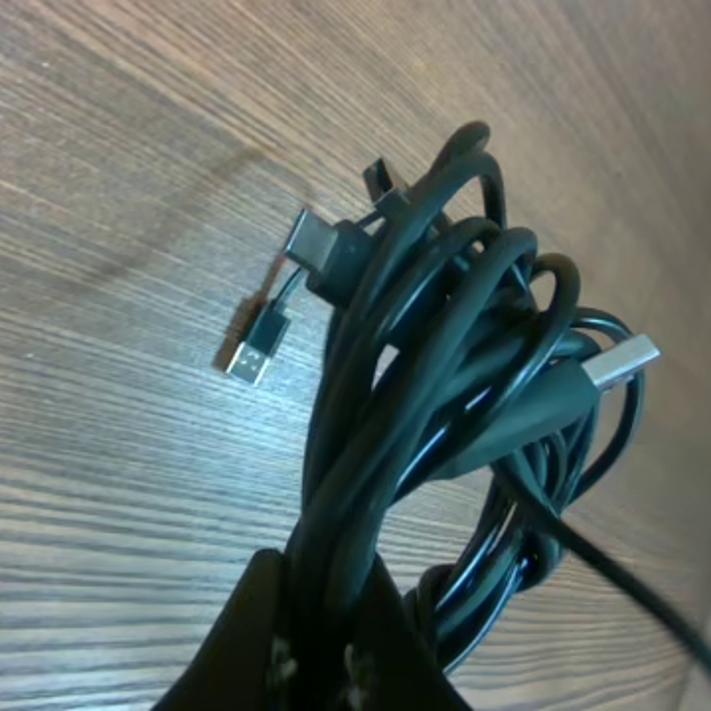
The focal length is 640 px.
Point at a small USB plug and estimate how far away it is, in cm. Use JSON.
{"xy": [263, 336], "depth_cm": 24.3}
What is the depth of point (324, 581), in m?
0.083
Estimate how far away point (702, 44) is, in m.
0.440
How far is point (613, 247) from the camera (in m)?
0.415
